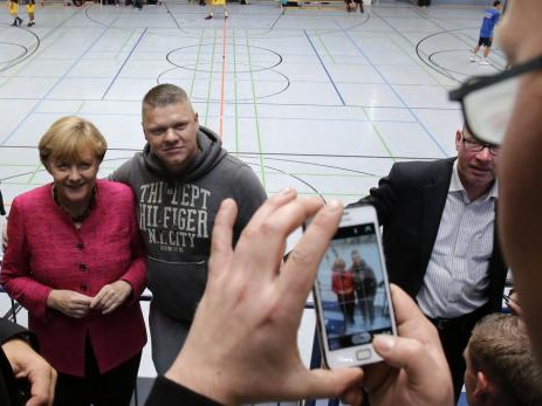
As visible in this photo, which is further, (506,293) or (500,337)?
(506,293)

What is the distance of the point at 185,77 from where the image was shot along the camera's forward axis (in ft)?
47.1

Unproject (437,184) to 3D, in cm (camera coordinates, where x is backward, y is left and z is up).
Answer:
(-326, -104, 12)

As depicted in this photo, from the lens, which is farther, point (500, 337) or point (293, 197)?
point (500, 337)

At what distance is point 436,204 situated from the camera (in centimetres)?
326

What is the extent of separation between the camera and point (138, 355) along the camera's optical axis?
3.06 meters

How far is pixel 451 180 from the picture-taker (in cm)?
329

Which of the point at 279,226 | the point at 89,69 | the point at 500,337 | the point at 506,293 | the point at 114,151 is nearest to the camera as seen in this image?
the point at 279,226

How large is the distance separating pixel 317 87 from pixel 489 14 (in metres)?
6.13

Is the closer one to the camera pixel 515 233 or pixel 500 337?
pixel 515 233

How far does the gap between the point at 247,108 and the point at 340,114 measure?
7.44 feet

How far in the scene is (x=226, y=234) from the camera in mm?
1038

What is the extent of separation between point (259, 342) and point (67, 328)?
2.25m

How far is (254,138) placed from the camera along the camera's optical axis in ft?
35.3

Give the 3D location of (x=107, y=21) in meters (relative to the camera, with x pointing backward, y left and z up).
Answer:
(-21.18, 6.97, 7.72)

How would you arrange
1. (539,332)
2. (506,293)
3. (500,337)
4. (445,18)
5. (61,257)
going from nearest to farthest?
(539,332)
(500,337)
(61,257)
(506,293)
(445,18)

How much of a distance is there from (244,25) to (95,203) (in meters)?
20.1

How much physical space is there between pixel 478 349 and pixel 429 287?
1085mm

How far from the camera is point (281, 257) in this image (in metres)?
0.94

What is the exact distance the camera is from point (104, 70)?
48.3ft

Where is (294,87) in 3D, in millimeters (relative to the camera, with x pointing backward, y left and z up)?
(-14147, -639, 3211)

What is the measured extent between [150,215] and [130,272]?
1.13ft

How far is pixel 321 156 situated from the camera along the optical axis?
10312 millimetres
